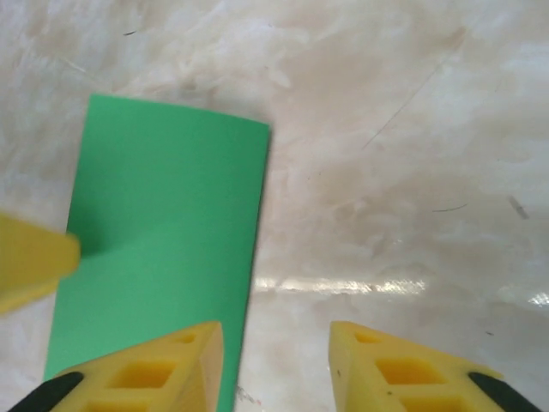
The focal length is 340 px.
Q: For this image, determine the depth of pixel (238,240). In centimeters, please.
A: 17 centimeters.
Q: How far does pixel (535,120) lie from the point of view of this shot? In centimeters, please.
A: 13 centimeters.
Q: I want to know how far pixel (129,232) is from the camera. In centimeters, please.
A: 17 centimeters.
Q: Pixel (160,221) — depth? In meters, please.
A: 0.17 meters.
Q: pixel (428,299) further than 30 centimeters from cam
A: Nope.
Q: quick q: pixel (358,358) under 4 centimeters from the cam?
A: Nope.
